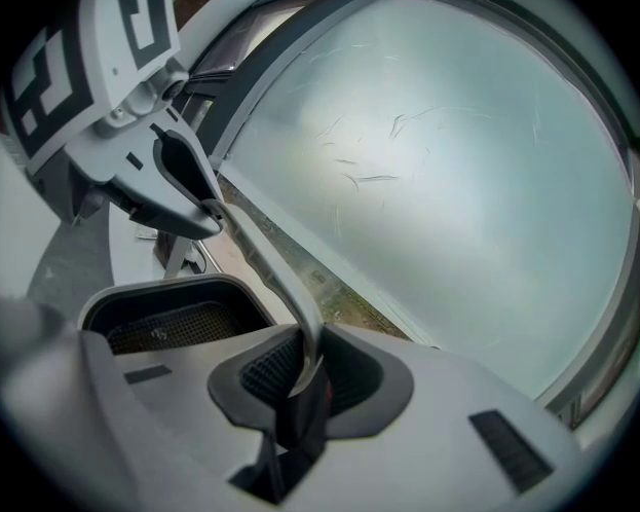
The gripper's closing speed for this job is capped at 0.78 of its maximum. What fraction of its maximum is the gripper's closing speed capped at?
The closing speed is capped at 0.78 of its maximum.
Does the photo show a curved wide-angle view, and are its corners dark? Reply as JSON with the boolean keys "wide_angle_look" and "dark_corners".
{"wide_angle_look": true, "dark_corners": true}
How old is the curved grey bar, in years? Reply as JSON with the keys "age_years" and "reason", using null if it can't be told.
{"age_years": null, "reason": "The photo does not show how old the bar is."}
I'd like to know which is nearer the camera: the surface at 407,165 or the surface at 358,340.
The surface at 358,340
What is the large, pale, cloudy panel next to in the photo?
The pale, cloudy panel is next to a dark curved frame that runs along its edge.
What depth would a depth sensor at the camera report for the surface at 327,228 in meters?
0.36 metres
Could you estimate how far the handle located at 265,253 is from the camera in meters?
0.11 metres
